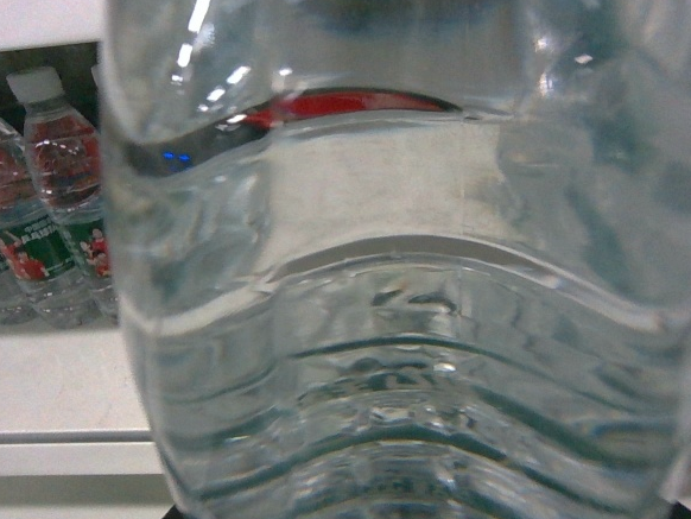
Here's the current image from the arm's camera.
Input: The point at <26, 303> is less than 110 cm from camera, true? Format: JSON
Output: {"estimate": true}
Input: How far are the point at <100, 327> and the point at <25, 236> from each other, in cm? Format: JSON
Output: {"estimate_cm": 10.7}
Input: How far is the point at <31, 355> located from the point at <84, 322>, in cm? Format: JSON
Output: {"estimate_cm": 5.1}
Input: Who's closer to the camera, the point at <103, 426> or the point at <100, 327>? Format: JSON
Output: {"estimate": "point at <103, 426>"}
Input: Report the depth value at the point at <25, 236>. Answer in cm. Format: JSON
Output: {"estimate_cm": 39.1}
